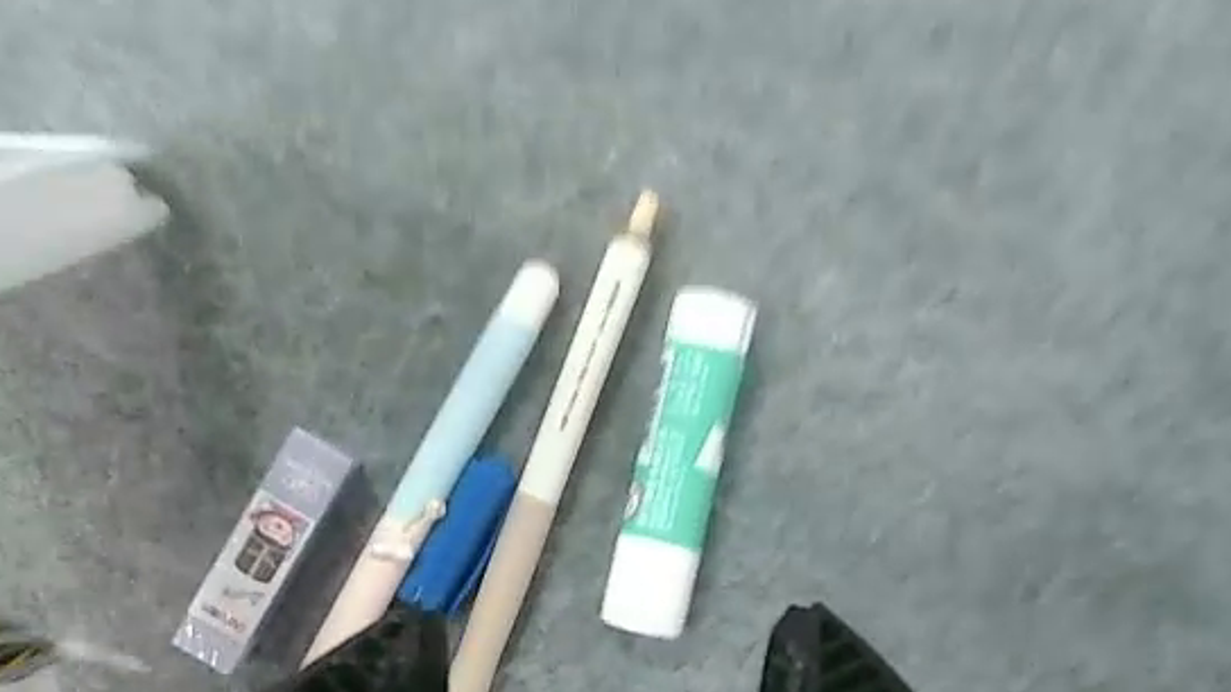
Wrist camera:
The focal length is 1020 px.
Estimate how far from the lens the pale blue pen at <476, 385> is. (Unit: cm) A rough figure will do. 24 centimeters
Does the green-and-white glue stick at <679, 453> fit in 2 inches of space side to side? yes
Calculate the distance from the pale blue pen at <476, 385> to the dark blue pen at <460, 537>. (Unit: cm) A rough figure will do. 4 centimeters
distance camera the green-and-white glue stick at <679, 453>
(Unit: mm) 233 millimeters
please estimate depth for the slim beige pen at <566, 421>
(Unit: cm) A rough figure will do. 24 centimeters
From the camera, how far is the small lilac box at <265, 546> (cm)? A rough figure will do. 24 centimeters
